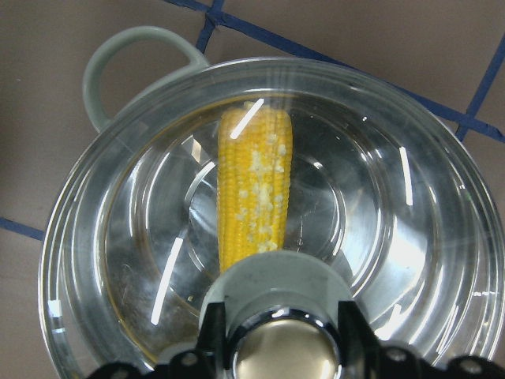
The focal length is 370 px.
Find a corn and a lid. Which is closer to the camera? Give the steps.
Corn: at (255, 138), depth ≈ 22.7 cm
Lid: at (391, 205), depth ≈ 26.7 cm
Comparison: 22.7 < 26.7
Answer: corn
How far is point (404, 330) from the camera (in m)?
0.236
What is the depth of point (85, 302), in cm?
21.1
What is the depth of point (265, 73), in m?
0.190
